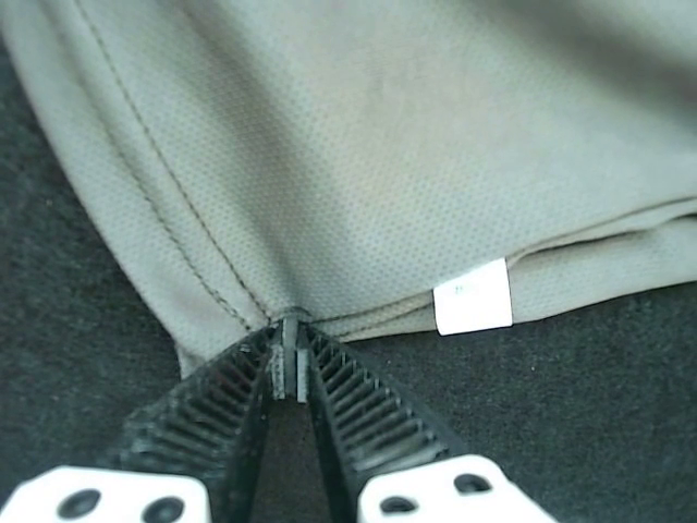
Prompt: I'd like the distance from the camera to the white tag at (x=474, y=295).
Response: Around 157 mm.

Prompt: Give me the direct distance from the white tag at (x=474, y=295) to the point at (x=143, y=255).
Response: Roughly 101 mm in a straight line.

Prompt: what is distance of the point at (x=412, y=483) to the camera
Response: I'd say 86 mm.

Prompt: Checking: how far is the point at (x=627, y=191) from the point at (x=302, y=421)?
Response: About 130 mm apart.

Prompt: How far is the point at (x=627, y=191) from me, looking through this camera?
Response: The depth is 161 mm.

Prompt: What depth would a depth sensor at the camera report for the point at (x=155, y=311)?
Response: About 144 mm.

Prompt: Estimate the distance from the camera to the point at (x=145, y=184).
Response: It's about 139 mm away.

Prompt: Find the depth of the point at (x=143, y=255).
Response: The camera is 142 mm from the point at (x=143, y=255).

